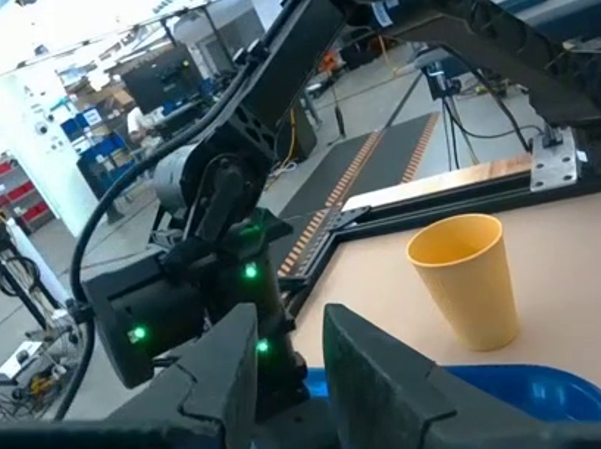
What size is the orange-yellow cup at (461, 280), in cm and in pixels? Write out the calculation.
Real size: about 12.4 cm
Opposite edges: (450, 218), (474, 349)
Apparent size = sqrt((474 - 450)^2 + (349 - 218)^2) = 133 px
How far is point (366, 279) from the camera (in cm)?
64.3
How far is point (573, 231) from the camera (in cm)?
52.3
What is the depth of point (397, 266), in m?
0.64
